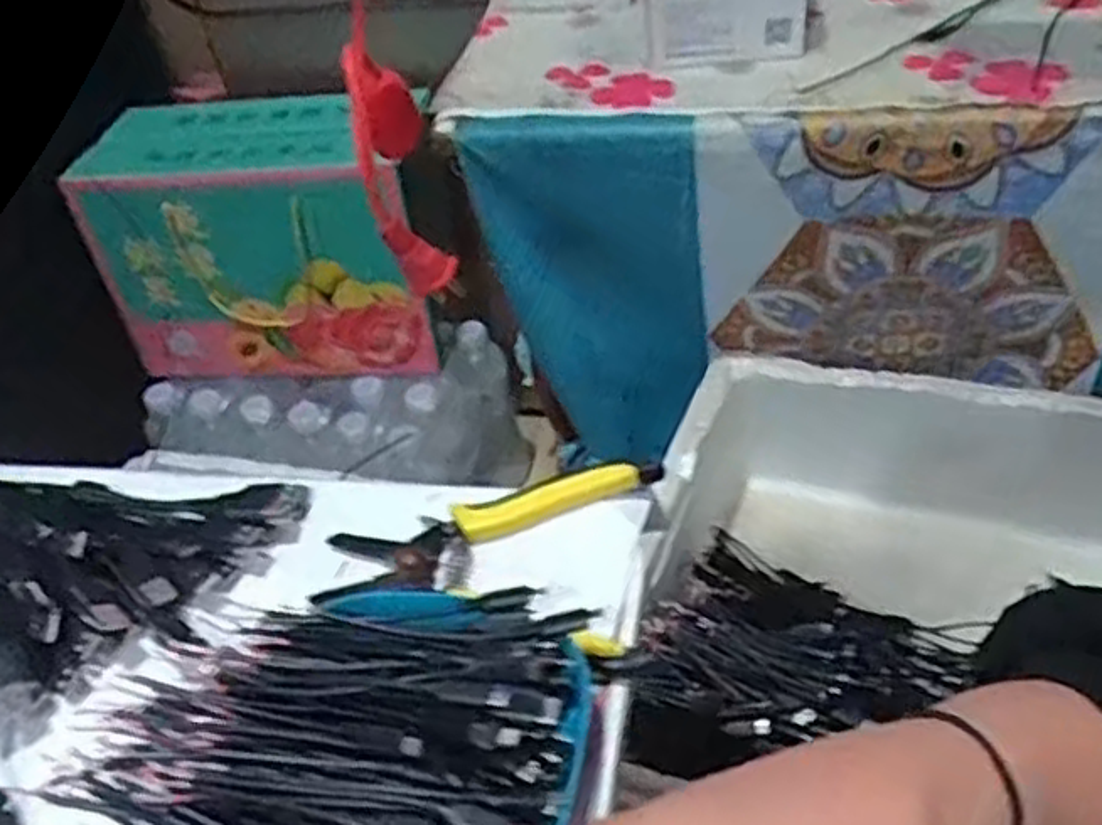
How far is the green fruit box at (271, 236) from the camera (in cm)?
105.7
